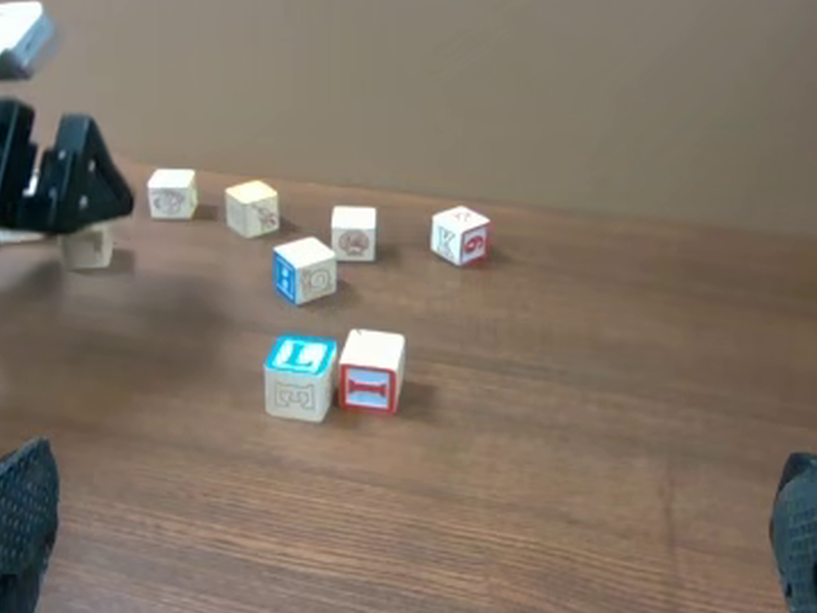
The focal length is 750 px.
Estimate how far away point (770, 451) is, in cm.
37.5
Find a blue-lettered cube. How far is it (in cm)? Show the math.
Pixel: (303, 261)
Edges: (273, 271), (335, 271)
Size in pixels = 335 - 273 = 62 px
Physical size ≈ 3.9 cm
Distance from the camera = focal length · physical size / size in pixels = 750 · 3.9 / 62 = 47.2 cm
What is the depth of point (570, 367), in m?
0.431
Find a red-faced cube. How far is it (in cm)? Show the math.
Pixel: (461, 227)
Edges: (431, 235), (488, 235)
Size in pixels = 488 - 431 = 57 px
Physical size ≈ 4.1 cm
Distance from the camera = focal length · physical size / size in pixels = 750 · 4.1 / 57 = 53.9 cm
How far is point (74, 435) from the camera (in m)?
0.360
